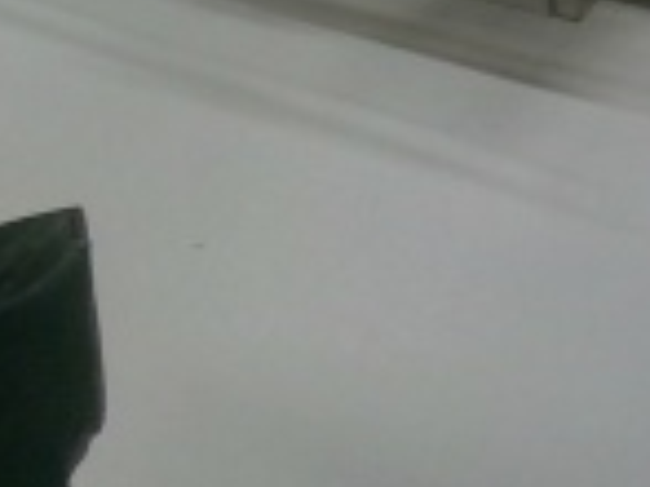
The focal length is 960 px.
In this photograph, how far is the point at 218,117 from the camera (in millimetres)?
263

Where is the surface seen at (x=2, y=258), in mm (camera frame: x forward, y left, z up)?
(80, 25, -1)

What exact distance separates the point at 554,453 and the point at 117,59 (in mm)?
181

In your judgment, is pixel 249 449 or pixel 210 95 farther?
pixel 210 95

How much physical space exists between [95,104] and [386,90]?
0.082 meters

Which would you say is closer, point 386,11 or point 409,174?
point 409,174

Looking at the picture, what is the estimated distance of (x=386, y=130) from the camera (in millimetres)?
247

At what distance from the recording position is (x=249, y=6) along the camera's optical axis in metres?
0.299

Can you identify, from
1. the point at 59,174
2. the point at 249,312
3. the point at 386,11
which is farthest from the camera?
the point at 386,11

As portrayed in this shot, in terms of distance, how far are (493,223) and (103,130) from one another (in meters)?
0.113

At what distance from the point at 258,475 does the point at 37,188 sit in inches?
4.31

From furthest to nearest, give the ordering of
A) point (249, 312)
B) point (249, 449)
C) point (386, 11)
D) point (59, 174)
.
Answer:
point (386, 11) → point (59, 174) → point (249, 312) → point (249, 449)

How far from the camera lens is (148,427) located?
19.9 centimetres

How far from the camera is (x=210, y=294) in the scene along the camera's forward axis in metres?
0.220

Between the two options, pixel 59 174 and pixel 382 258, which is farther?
pixel 59 174

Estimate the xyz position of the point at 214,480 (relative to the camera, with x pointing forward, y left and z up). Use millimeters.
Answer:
(188, 20, -44)

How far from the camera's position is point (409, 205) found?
0.744ft

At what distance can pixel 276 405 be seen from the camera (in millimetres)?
196

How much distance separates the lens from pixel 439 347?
0.197 meters

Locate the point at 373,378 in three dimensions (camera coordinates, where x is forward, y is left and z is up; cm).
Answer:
(19.6, -1.0, -2.7)

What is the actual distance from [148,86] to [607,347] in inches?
6.06

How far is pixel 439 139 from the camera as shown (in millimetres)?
241

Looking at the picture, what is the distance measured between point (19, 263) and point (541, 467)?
120 millimetres
